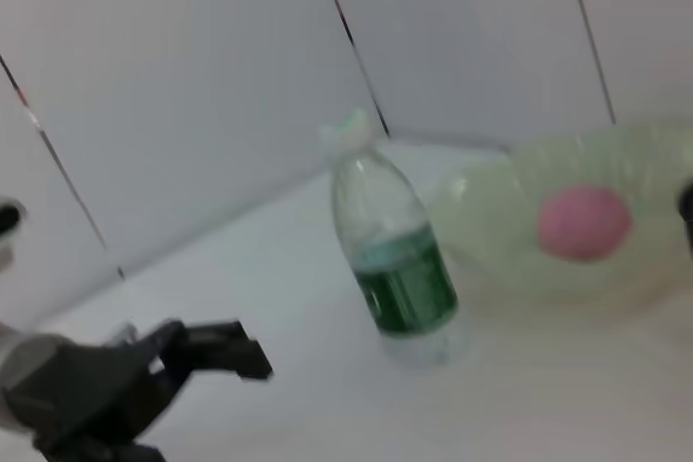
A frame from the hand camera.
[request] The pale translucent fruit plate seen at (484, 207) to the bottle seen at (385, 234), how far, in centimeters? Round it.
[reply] About 19 cm, straight-line.
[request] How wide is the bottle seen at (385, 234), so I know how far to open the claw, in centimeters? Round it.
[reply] Around 6 cm, I'd say.
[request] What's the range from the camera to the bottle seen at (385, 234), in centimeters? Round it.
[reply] That's 46 cm.
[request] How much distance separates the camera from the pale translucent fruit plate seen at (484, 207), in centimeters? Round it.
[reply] 62 cm, roughly.
